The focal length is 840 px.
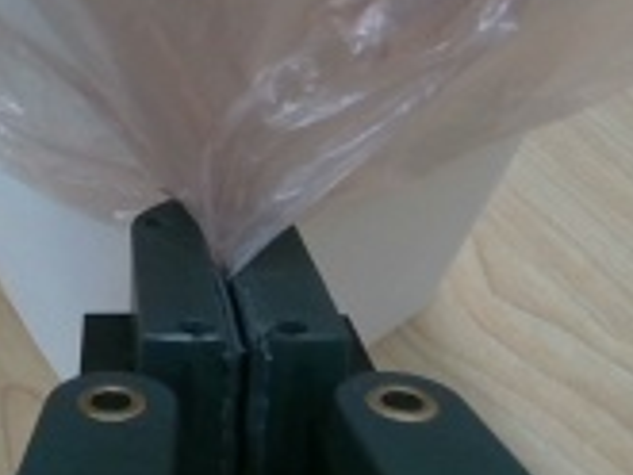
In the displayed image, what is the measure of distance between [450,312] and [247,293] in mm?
147

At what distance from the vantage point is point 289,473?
0.263 feet

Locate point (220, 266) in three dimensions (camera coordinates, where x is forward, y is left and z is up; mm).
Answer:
(91, 11, -3)

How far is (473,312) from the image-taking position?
0.228 m

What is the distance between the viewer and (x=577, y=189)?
25.6 cm

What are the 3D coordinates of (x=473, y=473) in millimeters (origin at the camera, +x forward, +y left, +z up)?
(65, -11, -17)

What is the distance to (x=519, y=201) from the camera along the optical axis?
25.1 cm

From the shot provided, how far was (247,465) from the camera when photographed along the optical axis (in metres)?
0.082

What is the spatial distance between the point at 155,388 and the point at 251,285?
0.020m

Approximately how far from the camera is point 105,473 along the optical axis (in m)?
0.060

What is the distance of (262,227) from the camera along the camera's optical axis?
0.093 m

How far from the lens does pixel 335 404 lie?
0.073 metres
